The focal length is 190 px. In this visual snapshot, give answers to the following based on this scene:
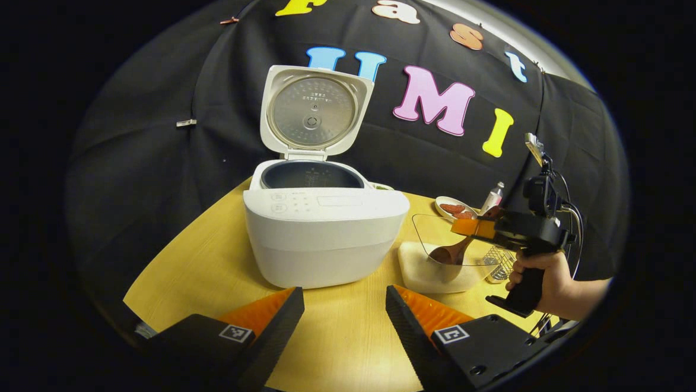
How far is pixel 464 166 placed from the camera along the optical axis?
0.775m

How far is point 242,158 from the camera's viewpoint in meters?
0.753

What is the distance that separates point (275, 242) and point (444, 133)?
813 millimetres

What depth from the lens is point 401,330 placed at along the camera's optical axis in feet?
0.293

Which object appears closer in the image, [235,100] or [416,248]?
[416,248]

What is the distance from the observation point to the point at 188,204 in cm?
65.7

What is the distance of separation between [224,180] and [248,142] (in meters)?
0.239

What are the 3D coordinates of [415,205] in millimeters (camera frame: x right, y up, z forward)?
(254, -40, 680)

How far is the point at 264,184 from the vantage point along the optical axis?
0.989 feet

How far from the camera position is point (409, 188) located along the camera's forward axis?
842 mm

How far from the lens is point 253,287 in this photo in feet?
0.825

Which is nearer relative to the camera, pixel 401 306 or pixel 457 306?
pixel 401 306

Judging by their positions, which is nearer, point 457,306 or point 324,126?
point 457,306

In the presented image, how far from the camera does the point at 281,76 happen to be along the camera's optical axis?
0.298 meters

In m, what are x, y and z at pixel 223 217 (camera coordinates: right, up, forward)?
(-0.310, -0.057, 0.398)

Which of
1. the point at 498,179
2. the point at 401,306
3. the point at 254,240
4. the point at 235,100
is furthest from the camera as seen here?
the point at 498,179

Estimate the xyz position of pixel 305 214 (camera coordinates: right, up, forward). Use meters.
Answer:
(-0.045, -0.022, 0.196)

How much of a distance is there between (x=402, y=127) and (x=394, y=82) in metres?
0.231

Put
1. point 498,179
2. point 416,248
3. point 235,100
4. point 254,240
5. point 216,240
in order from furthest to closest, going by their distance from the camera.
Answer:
point 498,179
point 235,100
point 416,248
point 216,240
point 254,240

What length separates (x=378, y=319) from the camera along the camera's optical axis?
0.242m

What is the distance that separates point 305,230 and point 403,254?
26.3 cm

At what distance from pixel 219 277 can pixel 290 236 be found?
7.87 inches

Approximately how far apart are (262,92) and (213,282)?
78.6 cm
